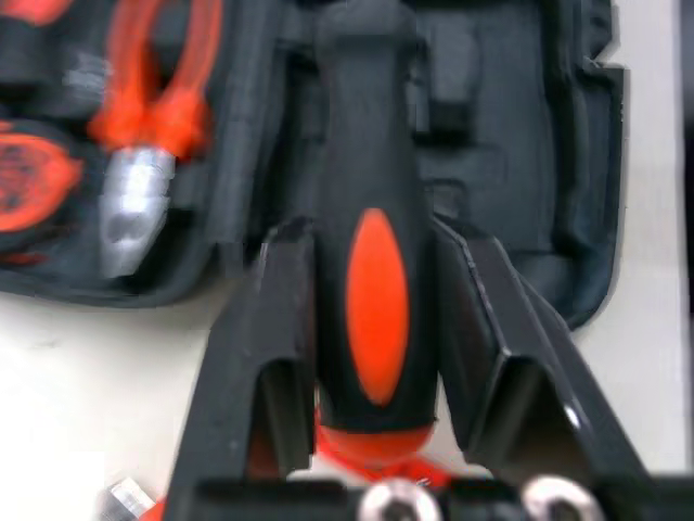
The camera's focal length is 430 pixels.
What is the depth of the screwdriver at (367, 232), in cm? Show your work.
Physical size ≈ 2.1 cm
Edge pixels: (316, 234), (432, 231)
Size in the image = √((432 - 316)² + (234 - 231)²) = 116 px
Distance from the camera = focal length × physical size / size in the image = 430 × 2.1 / 116 = 7.8 cm
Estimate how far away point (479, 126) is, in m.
0.206
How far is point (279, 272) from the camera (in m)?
0.068
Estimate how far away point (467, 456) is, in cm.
6.5
